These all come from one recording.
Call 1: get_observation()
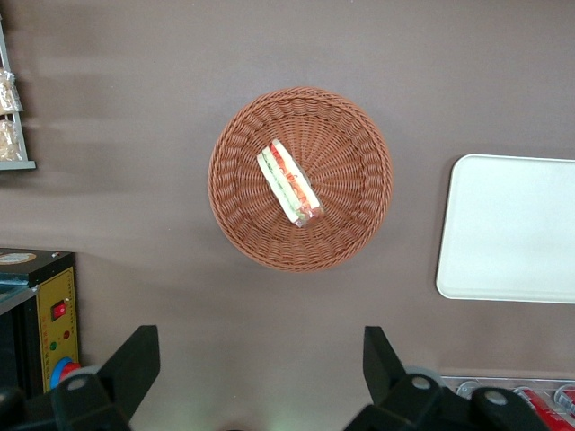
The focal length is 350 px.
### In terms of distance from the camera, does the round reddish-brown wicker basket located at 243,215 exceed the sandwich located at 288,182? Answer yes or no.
Yes.

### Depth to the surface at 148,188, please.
61 centimetres.

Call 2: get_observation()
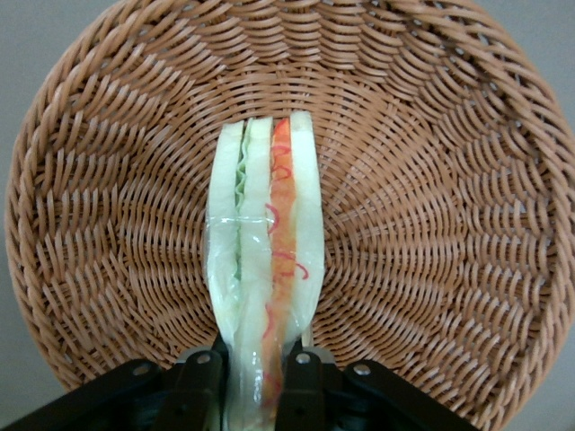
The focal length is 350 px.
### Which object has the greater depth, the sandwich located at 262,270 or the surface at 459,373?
The surface at 459,373.

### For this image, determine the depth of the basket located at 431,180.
20 centimetres.

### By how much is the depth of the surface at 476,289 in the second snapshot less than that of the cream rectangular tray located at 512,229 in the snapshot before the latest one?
42 centimetres.

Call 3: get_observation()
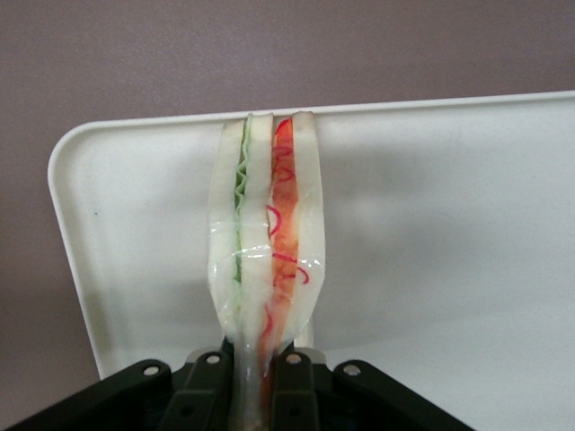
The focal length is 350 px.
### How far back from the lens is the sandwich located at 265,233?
15 centimetres.

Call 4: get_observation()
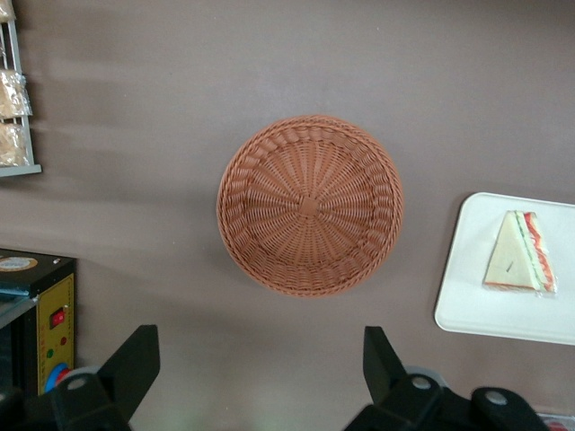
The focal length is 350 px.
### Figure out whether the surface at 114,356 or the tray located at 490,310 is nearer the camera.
The surface at 114,356.

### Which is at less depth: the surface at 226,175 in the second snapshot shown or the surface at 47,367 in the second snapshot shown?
The surface at 226,175 in the second snapshot shown.

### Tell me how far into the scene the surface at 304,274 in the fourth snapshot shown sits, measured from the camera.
61 centimetres.

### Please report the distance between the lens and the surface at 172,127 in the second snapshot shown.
20 centimetres.

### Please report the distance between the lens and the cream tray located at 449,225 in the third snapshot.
22 centimetres.

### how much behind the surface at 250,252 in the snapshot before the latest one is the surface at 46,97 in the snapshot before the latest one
5 centimetres.

